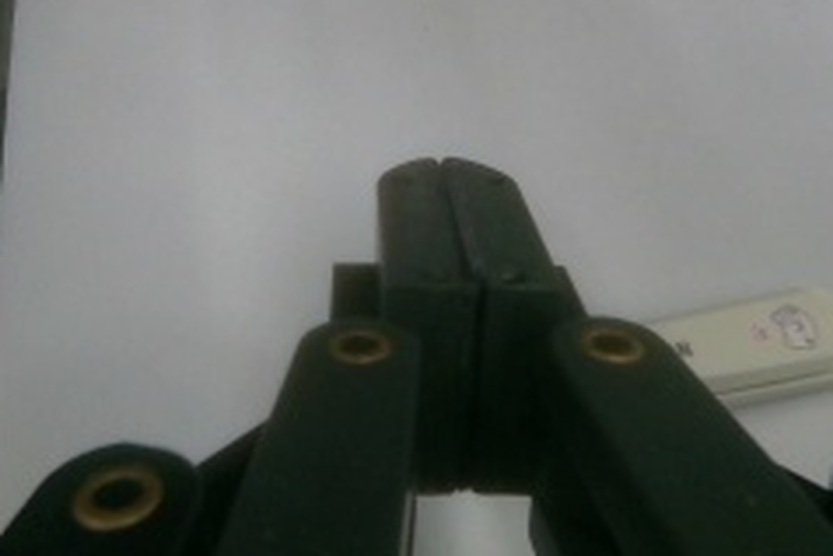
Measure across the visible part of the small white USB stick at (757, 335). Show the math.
Physical size ≈ 1.5 cm
Edges: (750, 303), (770, 395)
Size in the image = √((770 − 750)² + (395 − 303)²) = 94 px
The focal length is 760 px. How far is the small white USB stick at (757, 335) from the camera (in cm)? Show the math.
Depth = focal length × physical size / size in the image = 760 × 1.5 / 94 = 12.1 cm
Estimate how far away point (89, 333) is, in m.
0.12
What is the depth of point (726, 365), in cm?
11.9
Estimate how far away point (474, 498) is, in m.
0.09
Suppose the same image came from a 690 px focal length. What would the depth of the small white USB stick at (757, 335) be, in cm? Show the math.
Depth = focal length × physical size / size in the image = 690 × 1.5 / 94 = 11.0 cm
